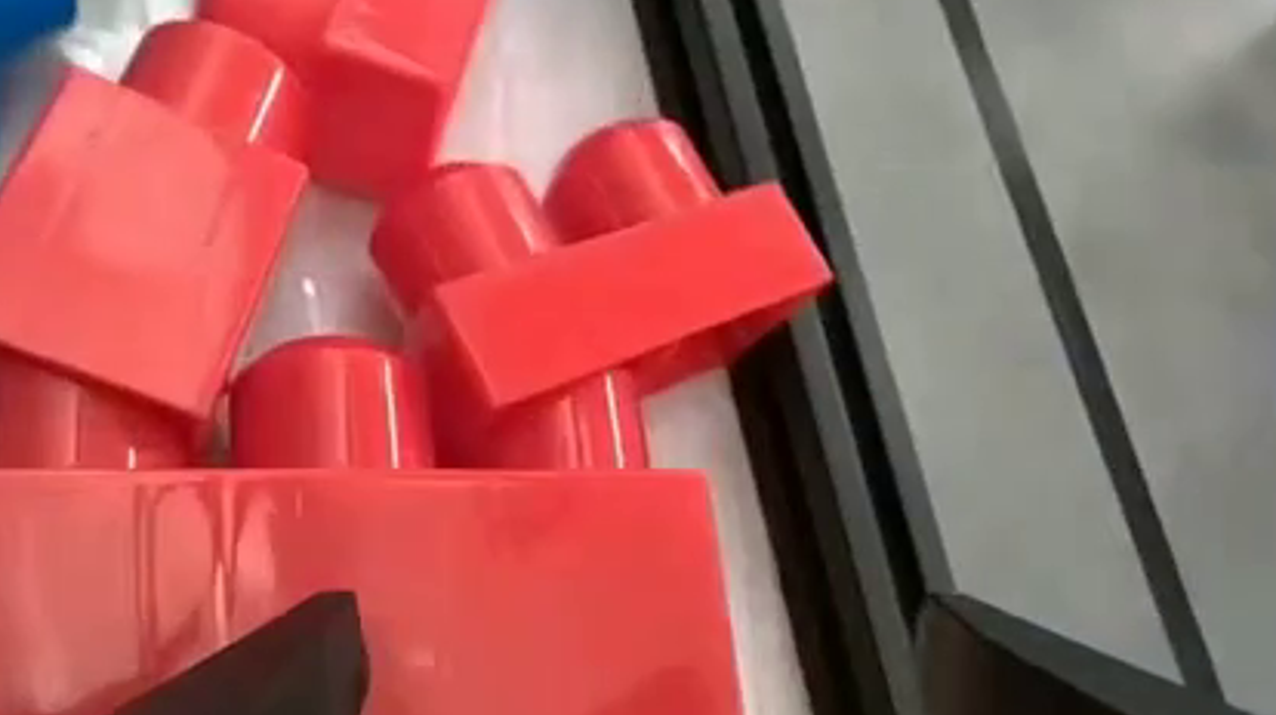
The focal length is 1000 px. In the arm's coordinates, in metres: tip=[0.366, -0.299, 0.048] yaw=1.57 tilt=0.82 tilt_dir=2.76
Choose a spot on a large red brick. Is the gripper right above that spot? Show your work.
Large red brick: at (503, 636)
Spot straight below the gripper: (552, 681)
Gap right in the picture: about -0.007 m
Gap up in the picture: about 0.005 m
Picture right, in the arm's axes = (cos(yaw), sin(yaw)) = (cos(1.57), sin(1.57)) = (0.001, 1.000)
Picture up, in the arm's axes = (-sin(yaw), cos(yaw)) = (-1.000, 0.001)
Move = gap right * picture right + gap up * picture up = -0.007 * (0.001, 1.000) + 0.005 * (-1.000, 0.001) = (-0.005, -0.007) m
New position = tip + move = (0.366, -0.299) + (-0.005, -0.007) = (0.361, -0.306) m
Distance to move = sqrt((-0.005)^2 + (-0.007)^2) = 0.009 m
Lined up (within 0.02 m)? 0.009 < 0.02, so yes
